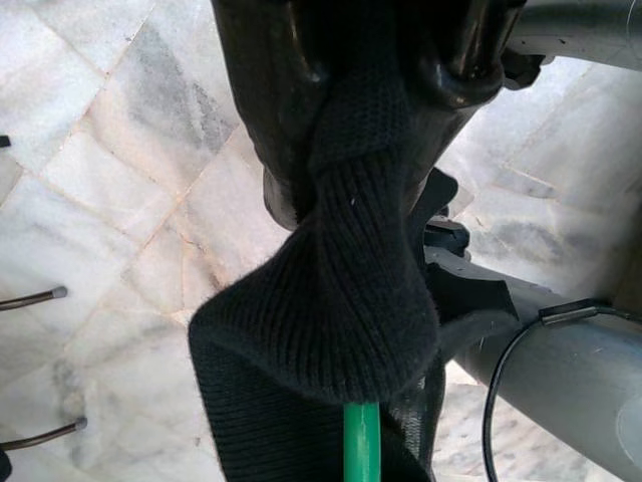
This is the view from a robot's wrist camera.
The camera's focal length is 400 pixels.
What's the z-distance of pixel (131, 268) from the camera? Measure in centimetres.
91.4cm.
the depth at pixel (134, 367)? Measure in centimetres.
102.2cm.
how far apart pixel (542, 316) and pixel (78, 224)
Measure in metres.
0.922m.
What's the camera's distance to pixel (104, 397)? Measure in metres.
1.061m.
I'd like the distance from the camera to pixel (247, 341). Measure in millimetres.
64mm.
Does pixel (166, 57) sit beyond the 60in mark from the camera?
No.
